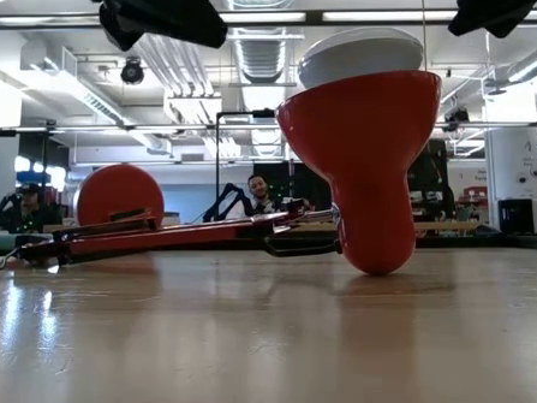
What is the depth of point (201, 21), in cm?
25.9
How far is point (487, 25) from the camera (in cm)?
38.9
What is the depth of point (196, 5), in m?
0.256
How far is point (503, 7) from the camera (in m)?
0.311
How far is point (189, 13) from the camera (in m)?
0.255
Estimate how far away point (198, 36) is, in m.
0.275
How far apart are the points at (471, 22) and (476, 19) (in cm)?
0.4
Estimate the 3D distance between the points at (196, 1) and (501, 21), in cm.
30.9
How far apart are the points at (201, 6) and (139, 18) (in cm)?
4.8
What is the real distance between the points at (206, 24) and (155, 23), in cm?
4.0
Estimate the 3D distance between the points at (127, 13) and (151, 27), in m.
0.017
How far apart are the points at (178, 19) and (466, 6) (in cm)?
21.2
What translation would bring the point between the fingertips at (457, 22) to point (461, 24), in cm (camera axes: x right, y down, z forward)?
0.7, 0.0, 0.6
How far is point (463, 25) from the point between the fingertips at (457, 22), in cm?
0.9
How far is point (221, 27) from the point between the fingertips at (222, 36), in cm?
1.0
